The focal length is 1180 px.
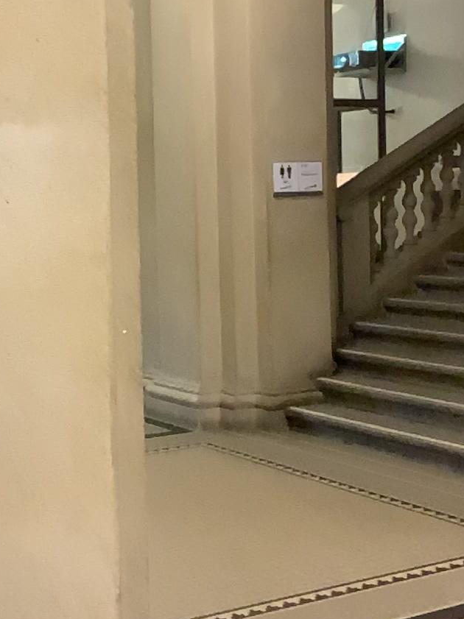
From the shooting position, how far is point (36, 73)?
8.76ft

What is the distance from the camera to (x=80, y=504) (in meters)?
2.84

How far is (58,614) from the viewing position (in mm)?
2809

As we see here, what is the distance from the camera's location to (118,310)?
3.01 meters

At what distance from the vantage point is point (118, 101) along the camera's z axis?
9.57 feet

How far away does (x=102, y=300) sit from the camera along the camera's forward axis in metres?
2.91

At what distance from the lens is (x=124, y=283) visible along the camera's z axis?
302 cm
